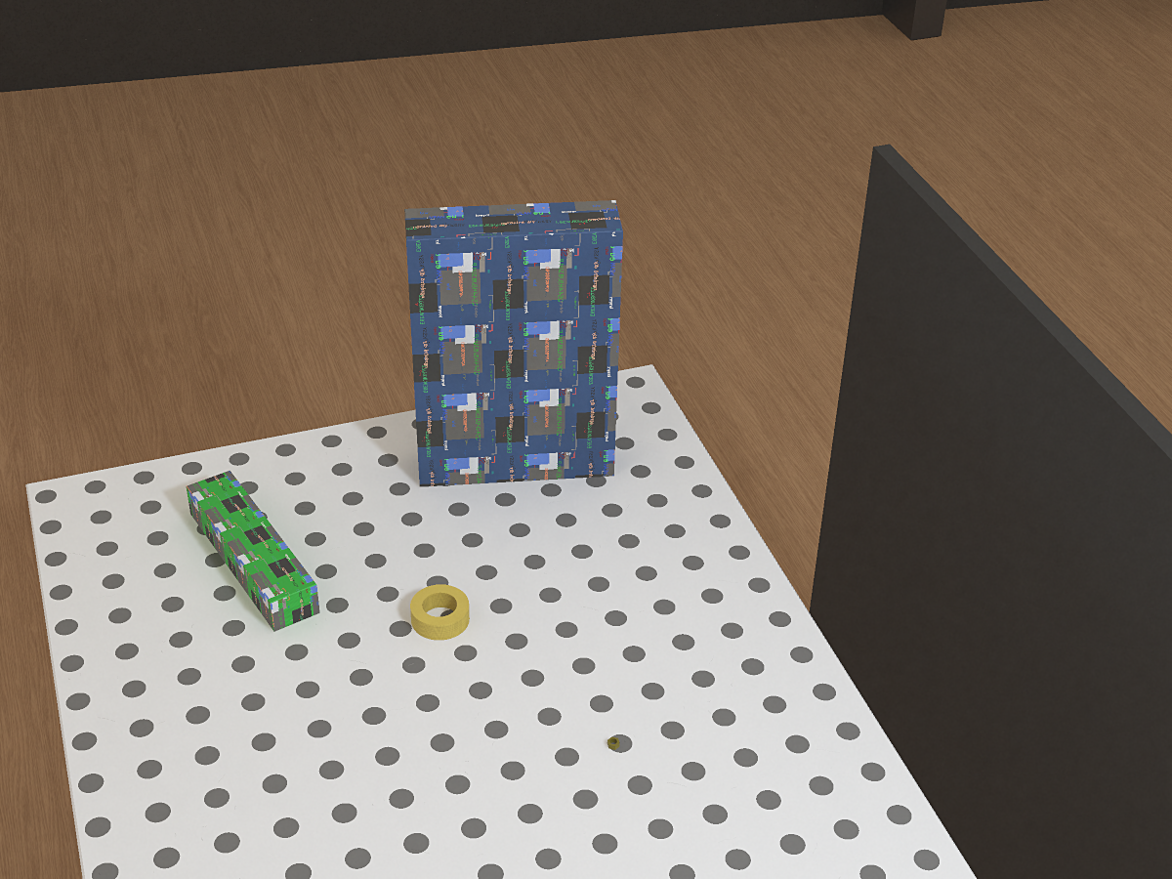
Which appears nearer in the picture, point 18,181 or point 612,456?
point 612,456

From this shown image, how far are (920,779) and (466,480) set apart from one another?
69.8cm

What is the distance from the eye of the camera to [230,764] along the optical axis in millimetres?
1459

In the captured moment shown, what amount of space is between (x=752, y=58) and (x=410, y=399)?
57.97 inches

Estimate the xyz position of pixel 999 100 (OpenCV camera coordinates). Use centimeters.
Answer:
(91.4, -75.0, 382.5)

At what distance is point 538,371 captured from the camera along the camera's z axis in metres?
1.670

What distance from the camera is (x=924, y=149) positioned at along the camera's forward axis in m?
3.644

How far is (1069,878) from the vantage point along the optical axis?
174.6 cm

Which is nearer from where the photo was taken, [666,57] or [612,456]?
[612,456]

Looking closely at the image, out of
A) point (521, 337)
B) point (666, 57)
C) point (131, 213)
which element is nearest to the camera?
point (521, 337)

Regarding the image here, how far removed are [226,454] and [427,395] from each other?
0.815 ft

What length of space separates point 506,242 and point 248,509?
36.0 centimetres

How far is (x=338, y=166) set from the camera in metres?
3.545

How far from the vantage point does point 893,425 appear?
193.3cm

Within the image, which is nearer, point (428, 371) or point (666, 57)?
point (428, 371)

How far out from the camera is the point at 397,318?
10.244 ft

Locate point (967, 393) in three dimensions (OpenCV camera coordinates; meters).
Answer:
(0.387, -0.047, 1.756)

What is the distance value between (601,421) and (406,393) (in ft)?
4.185

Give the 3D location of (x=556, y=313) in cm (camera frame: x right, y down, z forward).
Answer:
(-2.8, -11.9, 162.9)

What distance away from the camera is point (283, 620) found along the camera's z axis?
5.181ft

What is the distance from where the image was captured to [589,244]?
158.6 cm

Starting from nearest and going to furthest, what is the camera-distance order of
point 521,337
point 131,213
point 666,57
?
point 521,337
point 131,213
point 666,57

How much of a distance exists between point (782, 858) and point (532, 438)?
51.6cm
